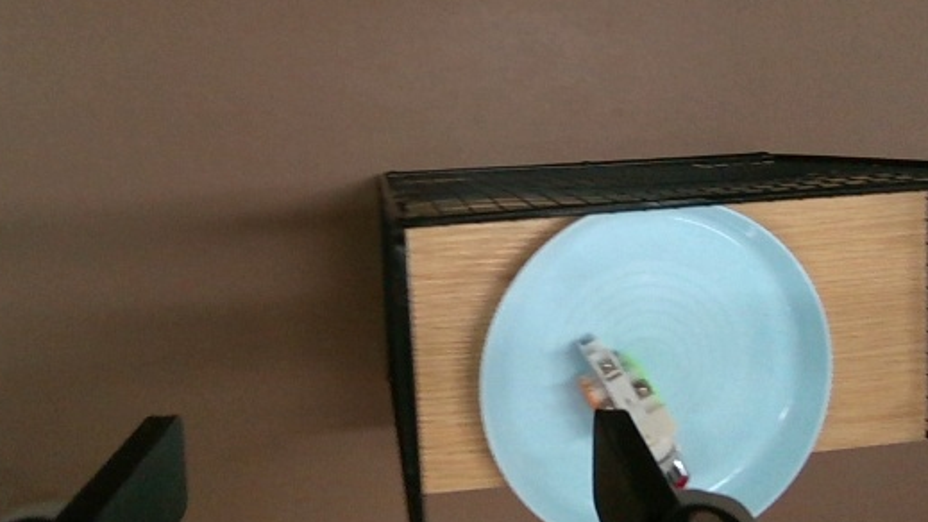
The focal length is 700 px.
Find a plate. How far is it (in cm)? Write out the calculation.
Position in the image: (691, 292)
Opposite edges: (481, 407), (827, 332)
Size in pixels = √((827 - 481)² + (407 - 332)²) = 354 px
True size ≈ 18.4 cm
Depth = focal length · true size / size in pixels = 700 · 18.4 / 354 = 36.4 cm
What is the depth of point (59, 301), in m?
0.486
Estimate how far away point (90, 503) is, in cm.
11.5
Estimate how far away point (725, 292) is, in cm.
36.2
